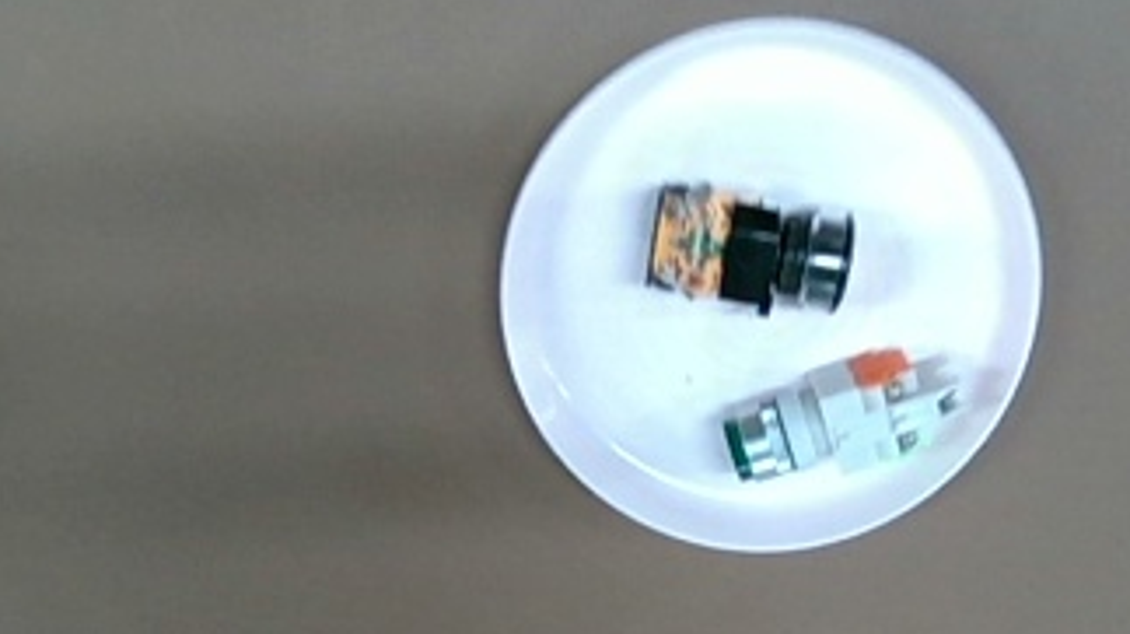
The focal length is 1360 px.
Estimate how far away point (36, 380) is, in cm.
49.9
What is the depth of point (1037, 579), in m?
0.520
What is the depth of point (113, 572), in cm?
52.5
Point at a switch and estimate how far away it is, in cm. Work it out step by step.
Location: (848, 418)
Endpoints: (730, 453), (968, 381)
Size in pixels = √((968 - 730)² + (453 - 381)²) = 249 px
Actual size ≈ 8.7 cm
Depth = focal length × actual size / size in pixels = 1360 × 8.7 / 249 = 47.5 cm
